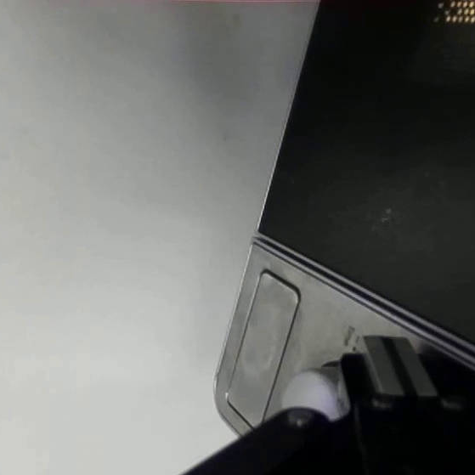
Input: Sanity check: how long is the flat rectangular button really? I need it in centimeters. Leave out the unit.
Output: 5.8
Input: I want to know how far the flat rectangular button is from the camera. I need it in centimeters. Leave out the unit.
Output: 22.9
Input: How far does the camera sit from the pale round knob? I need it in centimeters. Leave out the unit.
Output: 18.9
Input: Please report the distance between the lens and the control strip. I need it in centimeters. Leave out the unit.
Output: 20.3
